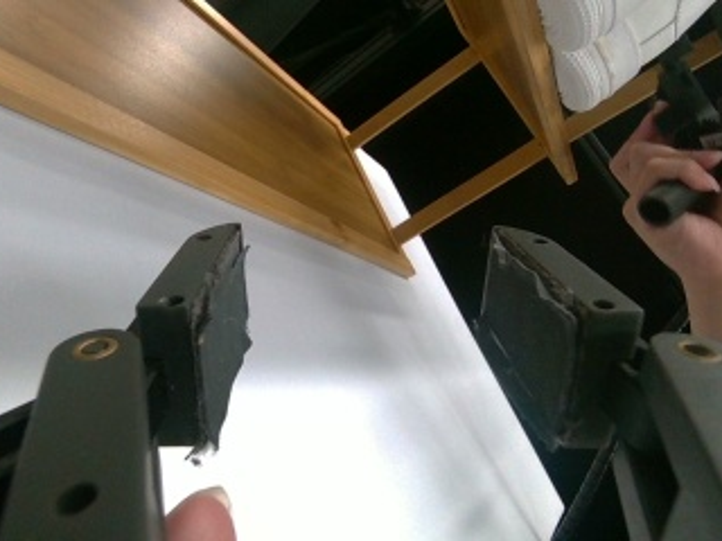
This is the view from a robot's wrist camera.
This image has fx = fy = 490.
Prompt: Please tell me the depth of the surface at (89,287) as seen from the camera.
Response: roughly 16.8cm

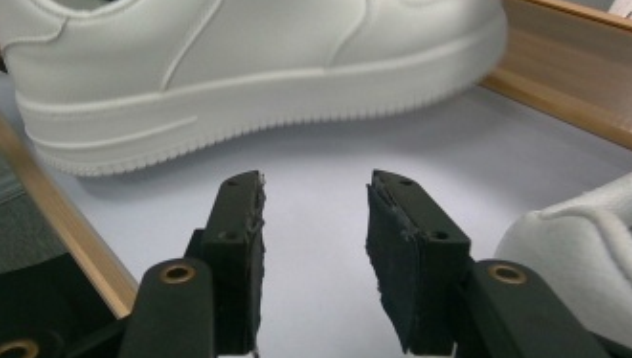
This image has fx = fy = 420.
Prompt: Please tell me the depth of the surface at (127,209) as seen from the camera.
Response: roughly 21.5cm

